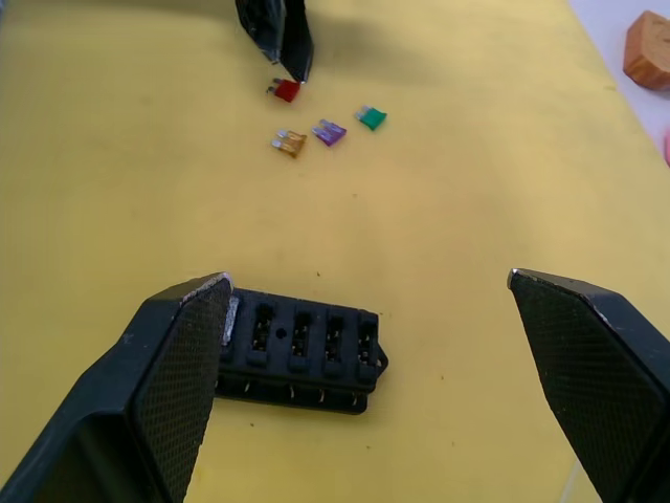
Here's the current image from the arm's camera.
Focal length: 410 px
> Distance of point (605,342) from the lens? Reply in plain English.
I'd say 2.7 inches.
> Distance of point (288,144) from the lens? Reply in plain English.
I'd say 10.1 inches.
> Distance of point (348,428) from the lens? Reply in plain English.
I'd say 7.6 inches.
